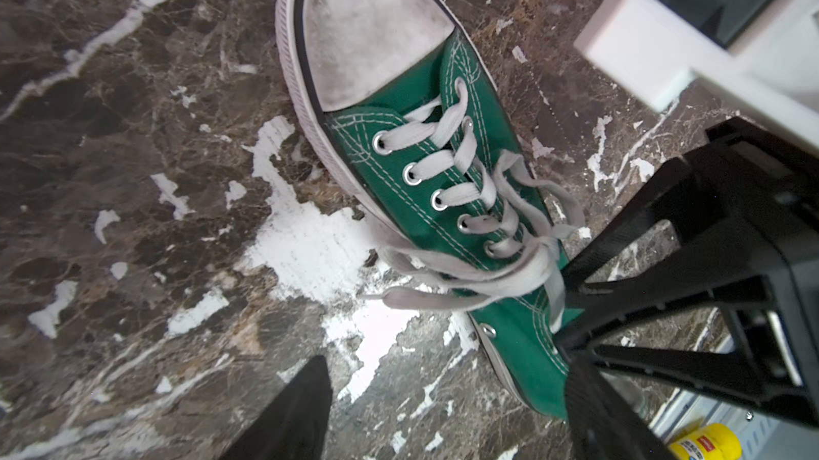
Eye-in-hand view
Which has fewer pixel columns between it and the image's right edge: the shoe at <402, 117> or the small bottle at <708, 448>?
Answer: the small bottle
If the photo is rotated 90 degrees clockwise, which ends up farther right: the shoe at <402, 117> or the small bottle at <708, 448>?
Answer: the shoe
If this were one lens of a stereo pair, which would show the smaller disparity between left and right images: the small bottle at <708, 448> or the shoe at <402, 117>?
Answer: the small bottle
Turn the image upside down: which of the shoe at <402, 117> or the small bottle at <708, 448> would now appear lower?
Answer: the shoe
If the lens is focused on the small bottle at <708, 448>, should I tell the photographer to turn the focus nearer or farther to sharpen the shoe at <402, 117>?
Answer: nearer
If the small bottle at <708, 448> is towed to the right on screen, is it being pulled toward the shoe at <402, 117>?
Answer: no
